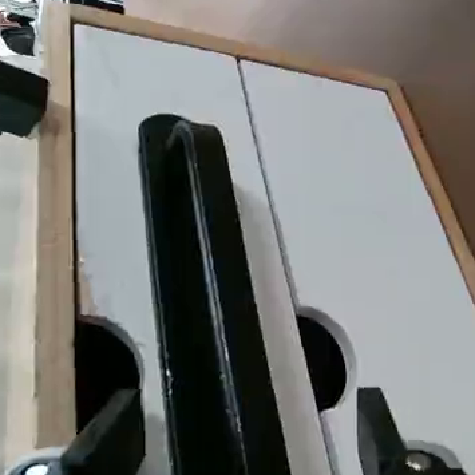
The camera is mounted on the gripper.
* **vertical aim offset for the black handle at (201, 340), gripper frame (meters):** 0.014 up
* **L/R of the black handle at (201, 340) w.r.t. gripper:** left
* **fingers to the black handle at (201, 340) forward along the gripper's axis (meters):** 0.014
